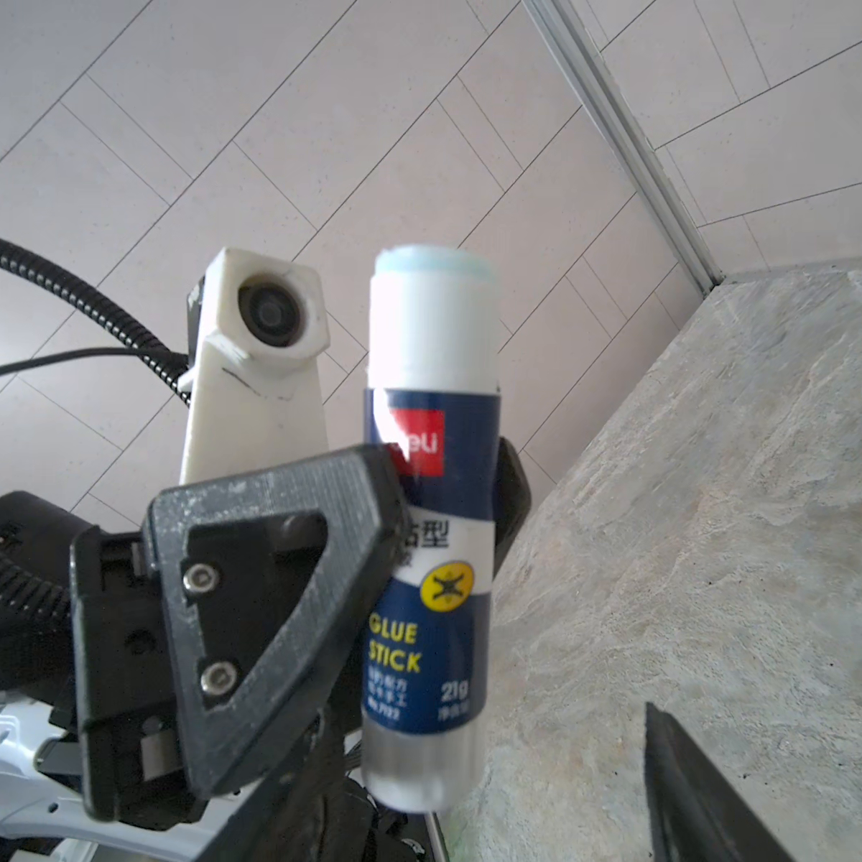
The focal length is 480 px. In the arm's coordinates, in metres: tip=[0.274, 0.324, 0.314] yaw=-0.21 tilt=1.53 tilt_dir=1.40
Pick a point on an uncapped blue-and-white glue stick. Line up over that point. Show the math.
Uncapped blue-and-white glue stick: at (430, 596)
Where the gripper would land: (484, 742)
Gap right in the picture ≈ 0.012 m (as if seen from straight overhead; perspective puts the point's pixel left of the landing spot)
Gap up in the picture ≈ 0.006 m
Picture right, in the arm's axes = (cos(yaw), sin(yaw)) = (cos(-0.21), sin(-0.21)) = (0.978, -0.208)
Picture up, in the arm's axes = (-sin(yaw), cos(yaw)) = (0.208, 0.978)
Move = gap right × picture right + gap up × picture up = 0.012 × (0.978, -0.208) + 0.006 × (0.208, 0.978) = (0.013, 0.003) m
Goal = tip + move = (0.274, 0.324) + (0.013, 0.003) = (0.287, 0.327) m
Distance to move = √(0.013² + 0.003²) = 0.013 m
Lined up before moving (within 0.02 m)? 0.013 < 0.02, so yes
